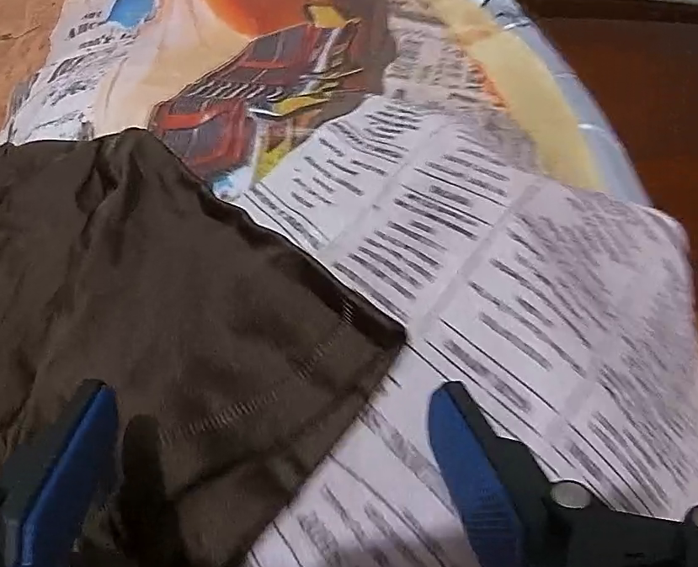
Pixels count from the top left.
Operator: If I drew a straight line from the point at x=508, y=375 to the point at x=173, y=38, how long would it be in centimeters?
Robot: 38.3 cm
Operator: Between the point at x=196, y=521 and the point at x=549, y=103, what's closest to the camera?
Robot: the point at x=196, y=521
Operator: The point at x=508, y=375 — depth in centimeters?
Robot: 13.1 cm
